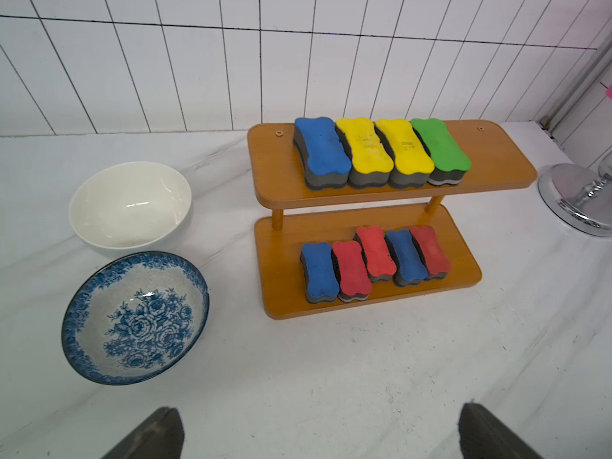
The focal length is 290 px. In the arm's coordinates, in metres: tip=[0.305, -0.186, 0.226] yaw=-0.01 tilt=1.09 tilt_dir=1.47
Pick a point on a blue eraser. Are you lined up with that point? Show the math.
Blue eraser: pixel (319, 146)
Where the gripper would land if lowered vertically: (273, 452)
Gap right in the picture ≈ 0.016 m
Gap up in the picture ≈ 0.197 m
Picture right, in the arm's axes = (cos(yaw), sin(yaw)) = (cos(-0.01), sin(-0.01)) = (1.000, -0.010)
Picture up, in the arm's axes = (-sin(yaw), cos(yaw)) = (0.010, 1.000)
Move = gap right * picture right + gap up * picture up = 0.016 * (1.000, -0.010) + 0.197 * (0.010, 1.000) = (0.018, 0.197) m
New position = tip + move = (0.305, -0.186) + (0.018, 0.197) = (0.323, 0.011) m
Distance to move = sqrt(0.018^2 + 0.197^2) = 0.198 m
Lined up (within 0.02 m)? 0.198 >= 0.02, so no
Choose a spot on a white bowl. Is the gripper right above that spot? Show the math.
White bowl: pixel (130, 210)
Where the gripper would land if lowered vertically: (273, 452)
Gap right in the picture ≈ -0.191 m
Gap up in the picture ≈ 0.232 m
Picture right, in the arm's axes = (cos(yaw), sin(yaw)) = (cos(-0.01), sin(-0.01)) = (1.000, -0.010)
Picture up, in the arm's axes = (-sin(yaw), cos(yaw)) = (0.010, 1.000)
Move = gap right * picture right + gap up * picture up = -0.191 * (1.000, -0.010) + 0.232 * (0.010, 1.000) = (-0.189, 0.234) m
New position = tip + move = (0.305, -0.186) + (-0.189, 0.234) = (0.116, 0.048) m
Distance to move = sqrt((-0.189)^2 + 0.234^2) = 0.301 m
Lined up (within 0.02 m)? 0.301 >= 0.02, so no
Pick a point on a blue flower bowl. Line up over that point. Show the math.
Blue flower bowl: pixel (135, 317)
Where the gripper would land if lowered vertically: (273, 452)
Gap right in the picture ≈ -0.149 m
Gap up in the picture ≈ 0.109 m
Picture right, in the arm's axes = (cos(yaw), sin(yaw)) = (cos(-0.01), sin(-0.01)) = (1.000, -0.010)
Picture up, in the arm's axes = (-sin(yaw), cos(yaw)) = (0.010, 1.000)
Move = gap right * picture right + gap up * picture up = -0.149 * (1.000, -0.010) + 0.109 * (0.010, 1.000) = (-0.148, 0.110) m
New position = tip + move = (0.305, -0.186) + (-0.148, 0.110) = (0.157, -0.076) m
Distance to move = sqrt((-0.148)^2 + 0.110^2) = 0.184 m
Lined up to begin with (within 0.02 m)? 0.184 >= 0.02, so no
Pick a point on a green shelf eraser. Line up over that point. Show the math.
Green shelf eraser: pixel (440, 146)
Where the gripper would land if lowered vertically: (273, 452)
Gap right in the picture ≈ 0.131 m
Gap up in the picture ≈ 0.219 m
Picture right, in the arm's axes = (cos(yaw), sin(yaw)) = (cos(-0.01), sin(-0.01)) = (1.000, -0.010)
Picture up, in the arm's axes = (-sin(yaw), cos(yaw)) = (0.010, 1.000)
Move = gap right * picture right + gap up * picture up = 0.131 * (1.000, -0.010) + 0.219 * (0.010, 1.000) = (0.133, 0.218) m
New position = tip + move = (0.305, -0.186) + (0.133, 0.218) = (0.438, 0.032) m
Distance to move = sqrt(0.133^2 + 0.218^2) = 0.255 m
Lined up to begin with (within 0.02 m)? 0.255 >= 0.02, so no
